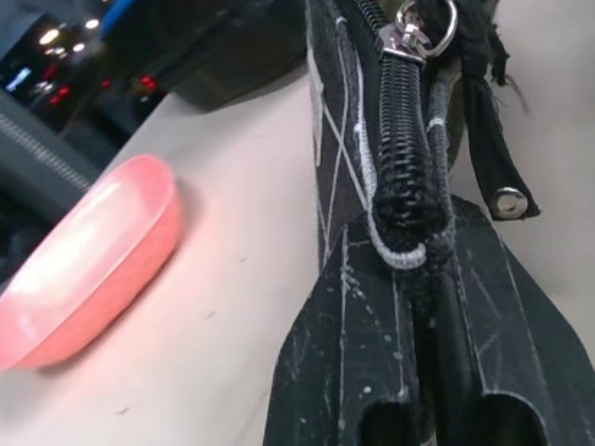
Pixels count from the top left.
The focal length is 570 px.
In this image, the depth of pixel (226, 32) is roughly 0.420 metres.
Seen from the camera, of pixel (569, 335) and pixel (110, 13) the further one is pixel (110, 13).
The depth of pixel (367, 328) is 0.064 metres.
